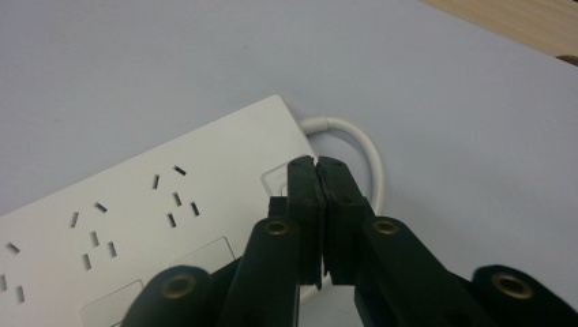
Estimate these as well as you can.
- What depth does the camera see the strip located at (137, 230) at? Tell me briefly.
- 5.8 inches from the camera.
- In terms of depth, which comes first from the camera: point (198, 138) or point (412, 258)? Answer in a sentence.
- The nearer one is point (412, 258).
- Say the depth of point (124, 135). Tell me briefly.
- 7.7 inches, roughly.
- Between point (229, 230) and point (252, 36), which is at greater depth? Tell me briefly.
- Point (252, 36), by depth.
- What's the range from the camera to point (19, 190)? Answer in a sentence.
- Its depth is about 7.2 inches.
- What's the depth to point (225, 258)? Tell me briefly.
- About 5.6 inches from the camera.
